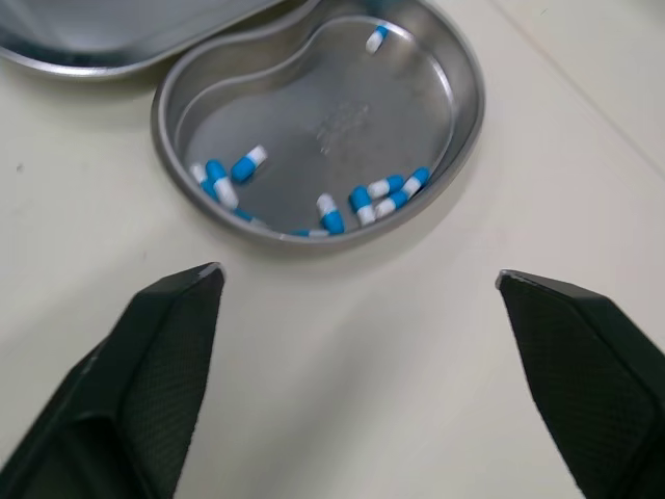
Does pixel (352, 368) sit beyond the 74 mm mark from the camera? yes
Is pixel (126, 141) in excess of 88 mm from the lens? yes
Calculate the distance from pixel (103, 120) to pixel (212, 113). Tell me briefly. It comes to 46 mm.
